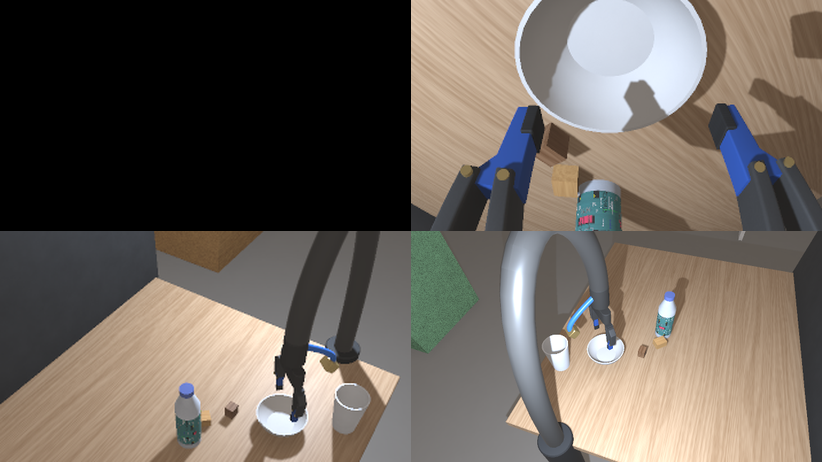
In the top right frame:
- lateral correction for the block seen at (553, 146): Left
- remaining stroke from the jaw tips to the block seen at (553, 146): 5.6 centimetres
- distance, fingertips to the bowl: 7.7 centimetres
